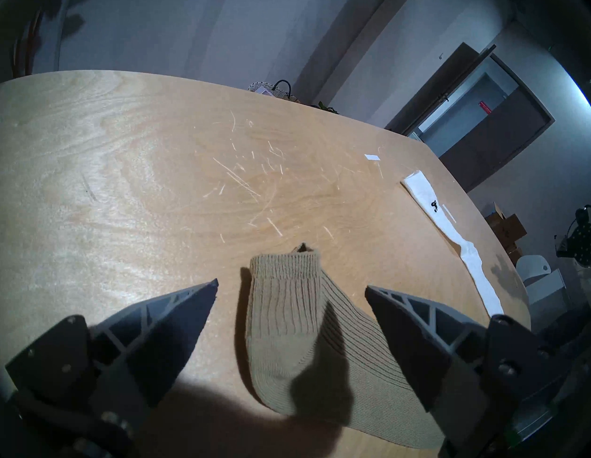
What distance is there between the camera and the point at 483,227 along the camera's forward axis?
574mm

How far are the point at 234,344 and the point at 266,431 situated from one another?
0.04 m

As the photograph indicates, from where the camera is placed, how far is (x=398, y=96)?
295.1cm

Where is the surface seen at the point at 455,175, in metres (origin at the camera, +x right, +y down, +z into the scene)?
(2.858, -0.942, 3.788)

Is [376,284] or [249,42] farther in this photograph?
[249,42]

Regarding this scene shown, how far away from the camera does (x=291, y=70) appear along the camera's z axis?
5.856 ft

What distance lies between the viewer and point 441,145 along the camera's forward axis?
492.1 cm

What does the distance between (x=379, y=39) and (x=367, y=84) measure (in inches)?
20.24

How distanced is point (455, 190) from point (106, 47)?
1.78m

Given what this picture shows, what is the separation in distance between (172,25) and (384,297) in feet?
5.61

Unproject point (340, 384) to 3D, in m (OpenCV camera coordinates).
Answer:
(0.026, 0.089, 0.122)

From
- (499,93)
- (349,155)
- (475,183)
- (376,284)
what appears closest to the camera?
(376,284)

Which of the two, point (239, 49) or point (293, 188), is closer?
point (293, 188)

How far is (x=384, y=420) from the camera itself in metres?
0.12

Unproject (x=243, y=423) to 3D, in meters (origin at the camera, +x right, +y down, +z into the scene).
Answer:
(-0.023, 0.088, 0.091)

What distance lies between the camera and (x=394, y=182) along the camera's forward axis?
1.151 ft

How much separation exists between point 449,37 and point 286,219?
12.502 ft

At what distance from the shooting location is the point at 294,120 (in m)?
0.28

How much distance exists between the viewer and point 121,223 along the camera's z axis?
109 millimetres

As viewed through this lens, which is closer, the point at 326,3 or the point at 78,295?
the point at 78,295

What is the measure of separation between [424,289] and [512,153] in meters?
4.56

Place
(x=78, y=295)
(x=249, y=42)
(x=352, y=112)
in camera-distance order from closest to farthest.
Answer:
(x=78, y=295) < (x=249, y=42) < (x=352, y=112)

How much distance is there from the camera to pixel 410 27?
1690mm
